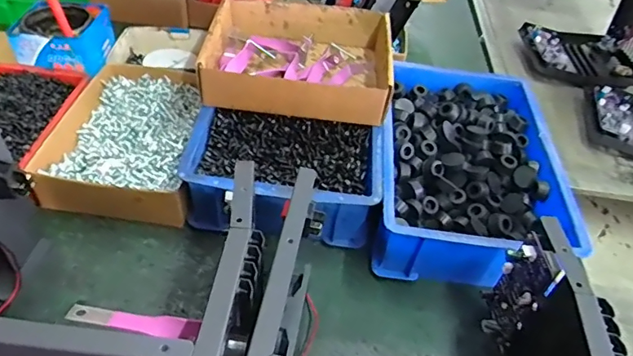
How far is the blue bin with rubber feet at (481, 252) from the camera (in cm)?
59.3
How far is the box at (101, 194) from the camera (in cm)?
58.4
